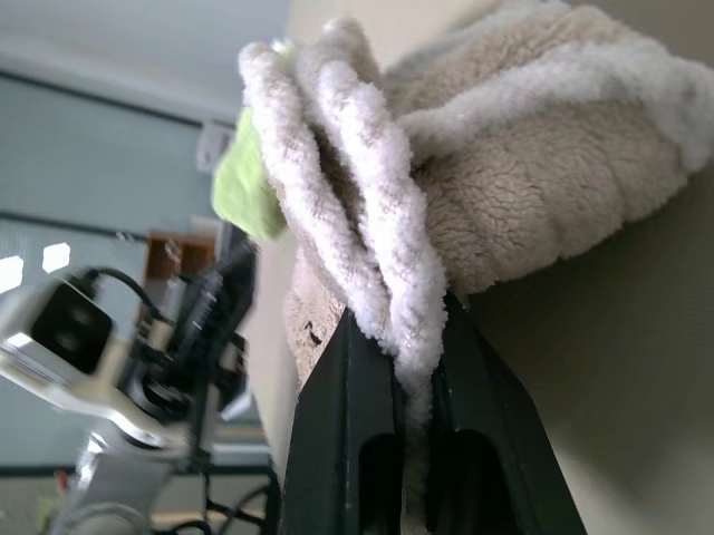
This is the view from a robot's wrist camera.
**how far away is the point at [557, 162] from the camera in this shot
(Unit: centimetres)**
approximately 6.7 cm

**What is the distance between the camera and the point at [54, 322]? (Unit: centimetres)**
approximately 20.9 cm

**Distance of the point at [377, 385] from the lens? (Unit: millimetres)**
approximately 61 mm

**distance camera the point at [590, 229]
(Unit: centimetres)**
approximately 7.5 cm

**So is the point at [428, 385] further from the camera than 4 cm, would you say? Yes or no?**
yes

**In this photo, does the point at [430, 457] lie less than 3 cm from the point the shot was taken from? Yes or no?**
no

